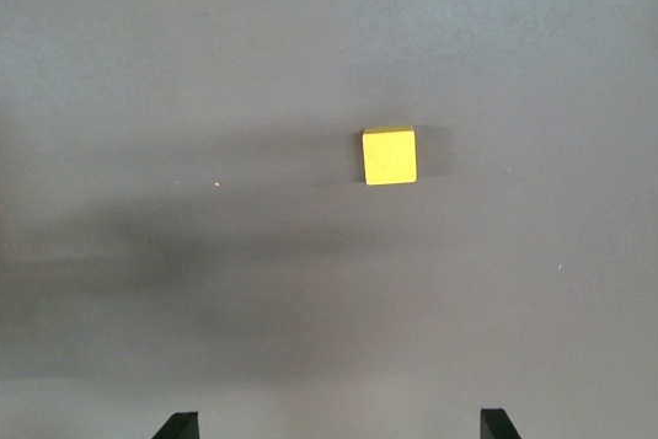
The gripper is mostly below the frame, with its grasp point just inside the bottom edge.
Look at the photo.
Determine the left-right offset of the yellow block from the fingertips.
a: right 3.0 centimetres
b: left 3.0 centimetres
a
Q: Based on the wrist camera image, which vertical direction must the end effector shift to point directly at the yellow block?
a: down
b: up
b
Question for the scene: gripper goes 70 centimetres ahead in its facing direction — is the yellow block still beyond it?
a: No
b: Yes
a
